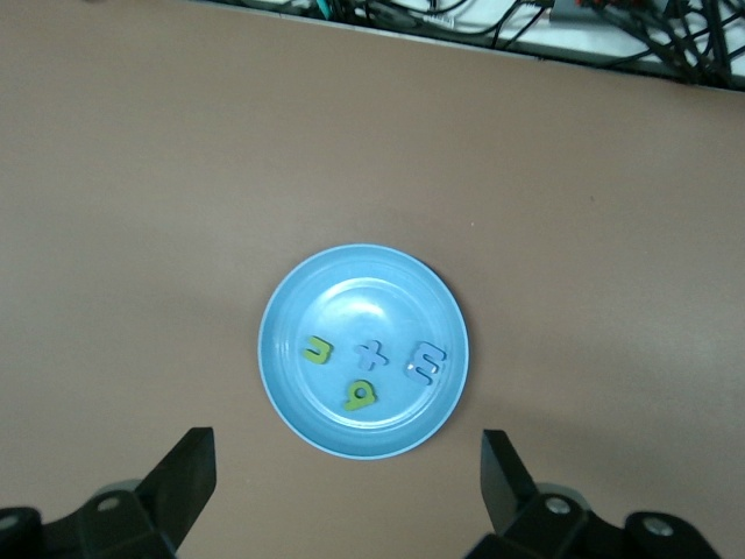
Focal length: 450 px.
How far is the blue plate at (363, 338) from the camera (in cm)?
41.8
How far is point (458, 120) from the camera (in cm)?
43.8
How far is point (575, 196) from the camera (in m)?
0.415
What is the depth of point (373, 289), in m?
0.439
